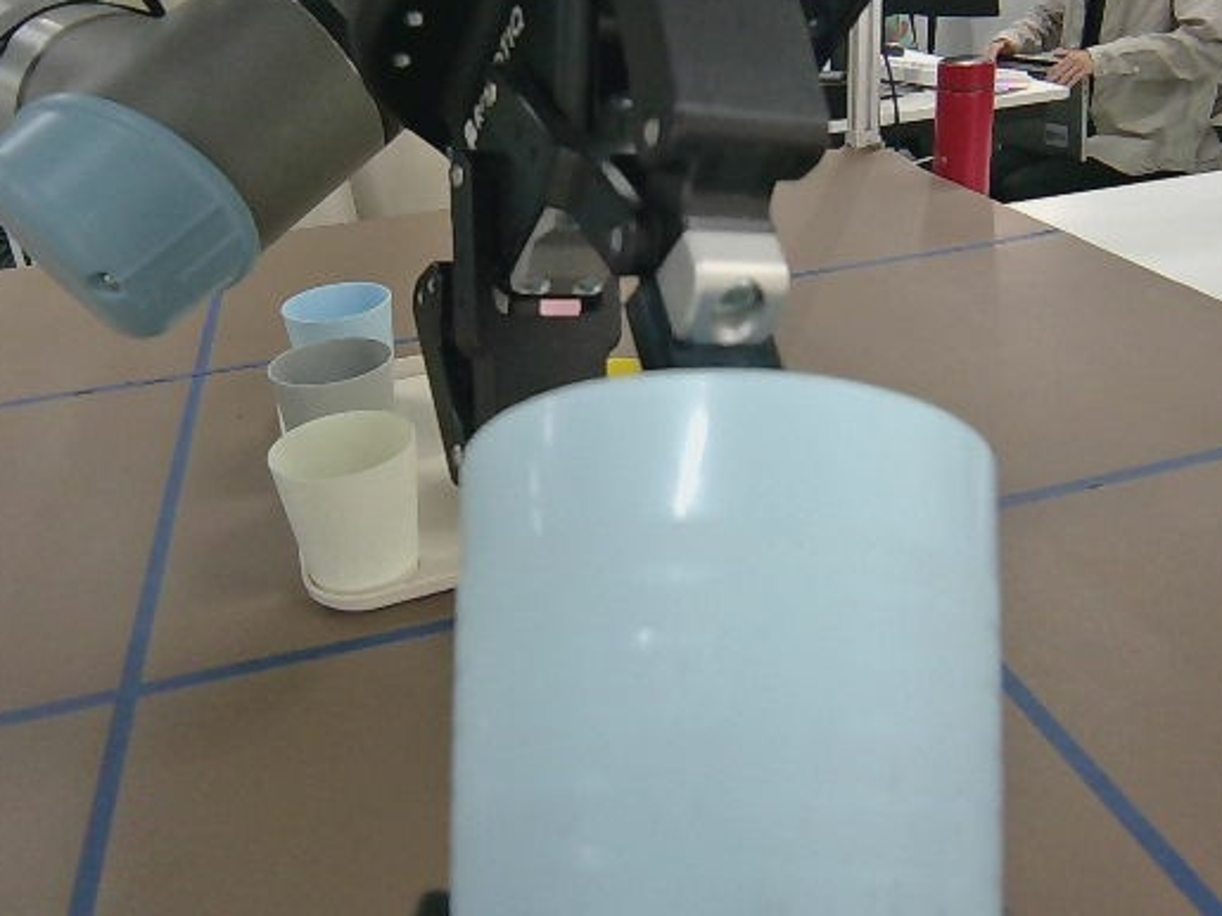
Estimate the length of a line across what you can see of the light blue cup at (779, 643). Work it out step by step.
Real size ≈ 7.2 cm
Endpoints: (459, 643), (997, 643)
Size in the image = 997 - 459 = 538 px
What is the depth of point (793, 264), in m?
1.023
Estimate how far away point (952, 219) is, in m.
1.113
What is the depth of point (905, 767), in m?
0.132
